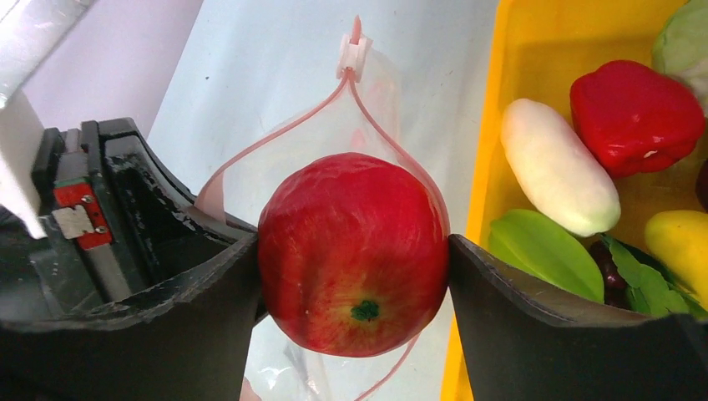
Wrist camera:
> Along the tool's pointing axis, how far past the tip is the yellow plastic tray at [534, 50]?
26.2 cm
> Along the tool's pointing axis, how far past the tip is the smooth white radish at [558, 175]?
11.1 cm
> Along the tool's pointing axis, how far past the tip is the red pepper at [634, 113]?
13.3 cm
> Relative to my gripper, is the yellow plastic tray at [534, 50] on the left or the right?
right
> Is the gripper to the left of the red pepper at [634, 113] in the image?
yes
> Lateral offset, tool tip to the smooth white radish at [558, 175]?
15.7 cm to the right
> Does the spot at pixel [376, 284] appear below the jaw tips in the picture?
yes
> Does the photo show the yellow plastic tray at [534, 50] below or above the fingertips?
above
